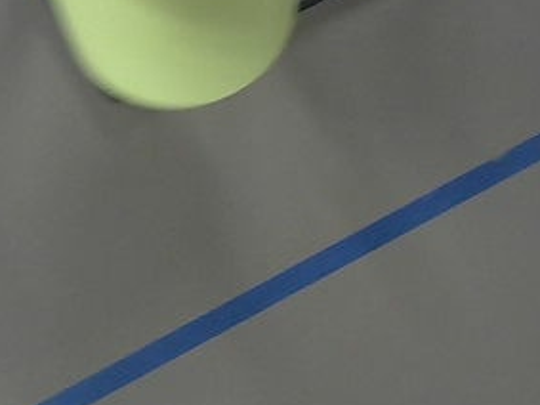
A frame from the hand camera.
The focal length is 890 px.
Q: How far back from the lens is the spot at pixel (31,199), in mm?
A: 369 mm
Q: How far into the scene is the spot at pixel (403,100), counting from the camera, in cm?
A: 37.2 cm
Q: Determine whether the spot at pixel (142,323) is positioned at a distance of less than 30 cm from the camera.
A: no
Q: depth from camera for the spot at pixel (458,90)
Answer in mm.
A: 372 mm
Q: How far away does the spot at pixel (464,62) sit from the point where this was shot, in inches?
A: 14.7 in
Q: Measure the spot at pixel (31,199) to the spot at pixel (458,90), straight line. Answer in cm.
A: 18.5 cm
